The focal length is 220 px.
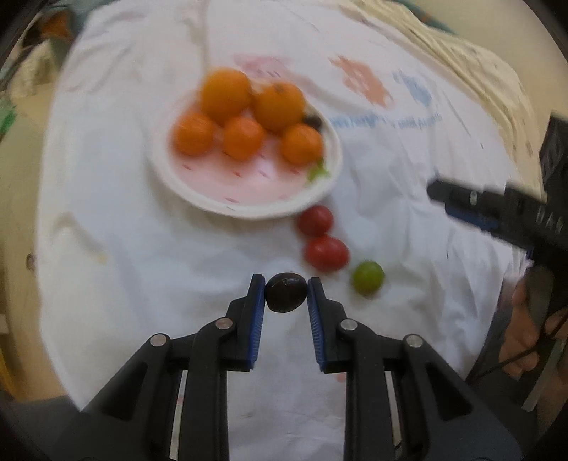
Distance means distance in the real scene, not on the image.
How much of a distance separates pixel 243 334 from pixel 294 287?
4.9 centimetres

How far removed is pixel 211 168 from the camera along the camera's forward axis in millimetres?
203

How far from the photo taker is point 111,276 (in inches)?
4.96

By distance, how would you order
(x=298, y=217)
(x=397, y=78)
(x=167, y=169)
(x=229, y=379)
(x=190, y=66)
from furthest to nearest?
(x=397, y=78) > (x=190, y=66) > (x=298, y=217) > (x=167, y=169) > (x=229, y=379)

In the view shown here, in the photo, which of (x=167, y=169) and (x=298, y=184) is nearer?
(x=167, y=169)

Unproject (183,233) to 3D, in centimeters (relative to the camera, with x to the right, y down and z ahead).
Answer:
(-8.6, 0.5, 17.0)

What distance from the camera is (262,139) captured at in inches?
7.87

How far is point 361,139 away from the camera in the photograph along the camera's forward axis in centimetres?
25.5

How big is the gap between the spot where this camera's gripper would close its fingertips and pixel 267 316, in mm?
55

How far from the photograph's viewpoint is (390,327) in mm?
173

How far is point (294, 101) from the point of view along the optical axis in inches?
8.06

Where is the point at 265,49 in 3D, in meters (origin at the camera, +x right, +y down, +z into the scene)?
(-0.033, -0.304, 0.282)

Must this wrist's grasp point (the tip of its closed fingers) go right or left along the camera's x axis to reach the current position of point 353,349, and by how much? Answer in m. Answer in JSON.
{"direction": "right", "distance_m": 0.024}

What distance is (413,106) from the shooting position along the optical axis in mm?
318

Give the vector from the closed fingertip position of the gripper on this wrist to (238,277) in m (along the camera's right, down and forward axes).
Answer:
(-0.038, 0.006, 0.042)

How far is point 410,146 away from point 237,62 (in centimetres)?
29.8

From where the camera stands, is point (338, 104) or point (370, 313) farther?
point (338, 104)

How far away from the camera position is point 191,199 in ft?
0.524

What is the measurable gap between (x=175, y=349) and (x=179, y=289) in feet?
0.320

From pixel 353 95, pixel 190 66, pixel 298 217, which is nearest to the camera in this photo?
pixel 298 217

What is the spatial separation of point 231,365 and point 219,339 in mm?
11

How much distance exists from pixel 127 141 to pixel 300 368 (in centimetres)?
27.3

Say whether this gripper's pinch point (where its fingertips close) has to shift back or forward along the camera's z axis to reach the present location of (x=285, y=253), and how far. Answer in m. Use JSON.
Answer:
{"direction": "forward", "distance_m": 0.063}

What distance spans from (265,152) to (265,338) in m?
0.184

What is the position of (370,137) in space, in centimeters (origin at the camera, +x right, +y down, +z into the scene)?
(11.2, -12.0, 25.7)

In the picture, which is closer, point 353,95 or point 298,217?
point 298,217

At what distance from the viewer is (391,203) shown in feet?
0.759
